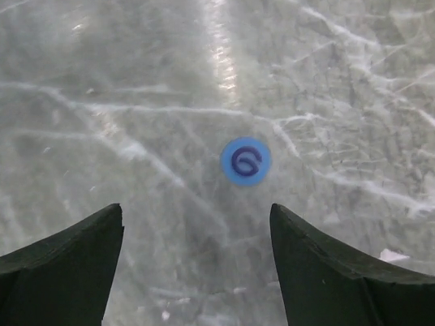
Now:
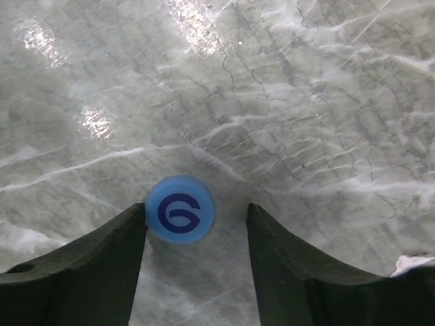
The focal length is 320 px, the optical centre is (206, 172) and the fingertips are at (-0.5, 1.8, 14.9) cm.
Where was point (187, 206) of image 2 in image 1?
[254, 158]
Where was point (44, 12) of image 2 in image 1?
[216, 6]
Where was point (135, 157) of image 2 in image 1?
[234, 116]
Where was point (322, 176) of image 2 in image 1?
[351, 172]
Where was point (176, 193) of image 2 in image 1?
[250, 146]
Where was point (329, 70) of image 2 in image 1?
[377, 104]
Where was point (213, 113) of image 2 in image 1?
[296, 106]
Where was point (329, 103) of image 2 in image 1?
[371, 125]
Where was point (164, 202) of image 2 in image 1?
[240, 149]
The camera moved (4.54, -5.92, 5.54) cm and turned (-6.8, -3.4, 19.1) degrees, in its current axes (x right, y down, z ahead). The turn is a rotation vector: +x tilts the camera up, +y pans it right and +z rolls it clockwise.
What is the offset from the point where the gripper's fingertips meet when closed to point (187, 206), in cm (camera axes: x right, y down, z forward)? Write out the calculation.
Match in image 1: (254, 158)
Lens distortion: small
Without the rotation = (254, 158) rotated by (6.8, 3.4, -19.1) degrees = (260, 101)
Parallax in y = 101 - 206 = -105 px
Pixels from centre = 101 - 172 = -71 px
Depth = (focal length · move down - pixels from centre · move ahead) / parallax = (320 · (-5.92) - (-71) · 5.54) / (-105) = (-1894.4 - (-393.34)) / (-105) = -1501.06 / (-105) = 14.3 cm
Right of the camera = (x - centre x) · depth / focal length = (187 - 206) · 14.3 / 320 = -0.8 cm
Down from the camera = (y - centre y) · depth / focal length = (206 - 172) · 14.3 / 320 = 1.5 cm
From the fingertips = (right, down, depth) - fingertips = (-0.8, 1.5, 14.3) - (-0.5, 1.8, 14.9) = (-0.3, -0.3, -0.6) cm
Between the fingers? yes
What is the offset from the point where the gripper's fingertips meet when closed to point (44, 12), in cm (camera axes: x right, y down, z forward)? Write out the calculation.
Match in image 1: (216, 6)
Lens distortion: small
Without the rotation = (216, 6) rotated by (6.8, 3.4, -19.1) degrees = (171, -41)
Parallax in x = 171 - 44 = 127 px
Pixels from centre = 171 - 206 = -35 px
Depth = (focal length · move right - pixels from centre · move ahead) / parallax = (320 · 4.54 - (-35) · 5.54) / 127 = (1452.8 - (-193.9)) / 127 = 1646.7 / 127 = 13.0 cm
Right of the camera = (x - centre x) · depth / focal length = (44 - 206) · 13.0 / 320 = -6.6 cm
Down from the camera = (y - centre y) · depth / focal length = (12 - 172) · 13.0 / 320 = -6.5 cm
From the fingertips = (right, down, depth) - fingertips = (-6.6, -6.5, 13.0) - (-0.5, 1.8, 14.9) = (-6.1, -8.3, -1.9) cm
Between the fingers? no
